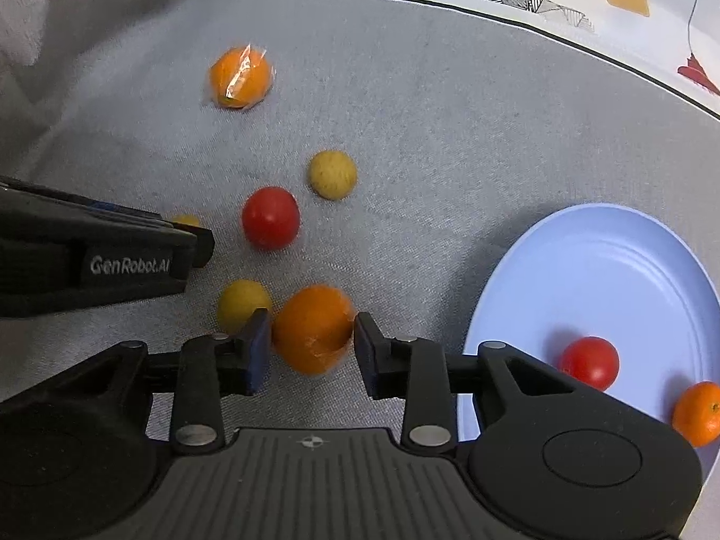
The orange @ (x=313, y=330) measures 2.8 cm across.
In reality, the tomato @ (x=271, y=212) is 2.9 cm wide.
